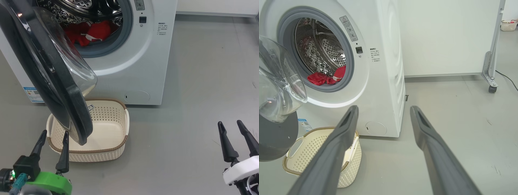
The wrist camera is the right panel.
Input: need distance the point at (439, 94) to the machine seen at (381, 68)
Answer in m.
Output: 0.622 m
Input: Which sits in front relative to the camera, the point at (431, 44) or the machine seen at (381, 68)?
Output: the machine seen at (381, 68)
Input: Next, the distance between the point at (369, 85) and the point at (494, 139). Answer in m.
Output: 0.587 m
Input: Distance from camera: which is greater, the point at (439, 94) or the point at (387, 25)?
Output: the point at (439, 94)
